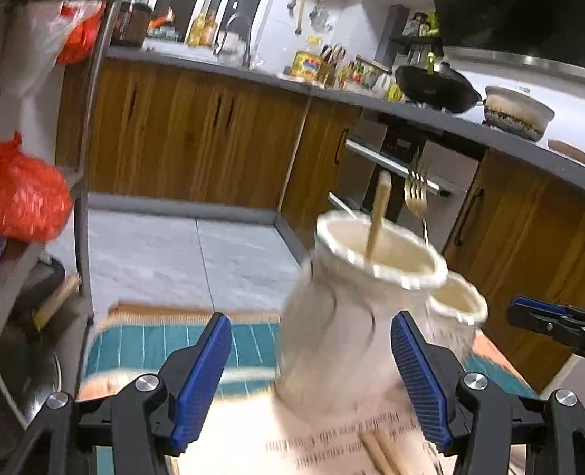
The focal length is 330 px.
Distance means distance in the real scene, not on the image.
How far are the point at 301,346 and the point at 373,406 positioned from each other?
0.105m

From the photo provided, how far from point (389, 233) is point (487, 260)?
0.546 metres

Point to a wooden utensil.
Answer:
(379, 219)

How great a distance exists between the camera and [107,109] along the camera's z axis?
3.957 feet

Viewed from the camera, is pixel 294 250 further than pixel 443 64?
Yes

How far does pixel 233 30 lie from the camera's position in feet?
5.524

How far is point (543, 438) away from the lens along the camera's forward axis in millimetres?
53

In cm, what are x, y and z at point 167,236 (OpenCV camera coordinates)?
(-56.9, -0.3, 140.4)

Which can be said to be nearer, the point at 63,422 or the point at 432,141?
the point at 63,422

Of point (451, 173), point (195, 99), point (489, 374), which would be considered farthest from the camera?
point (195, 99)

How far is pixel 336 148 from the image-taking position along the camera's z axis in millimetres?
1261

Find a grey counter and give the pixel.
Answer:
[524, 142]

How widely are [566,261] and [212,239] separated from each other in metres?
1.378

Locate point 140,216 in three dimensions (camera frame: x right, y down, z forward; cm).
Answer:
(-75.5, -10.2, 148.9)

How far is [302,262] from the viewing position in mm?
1474

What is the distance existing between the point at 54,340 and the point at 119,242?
70.9 cm

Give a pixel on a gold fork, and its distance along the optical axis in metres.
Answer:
(416, 197), 0.279 metres

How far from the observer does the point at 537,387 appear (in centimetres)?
45.6

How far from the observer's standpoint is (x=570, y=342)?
15.6cm

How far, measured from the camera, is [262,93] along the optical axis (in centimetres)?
143.0
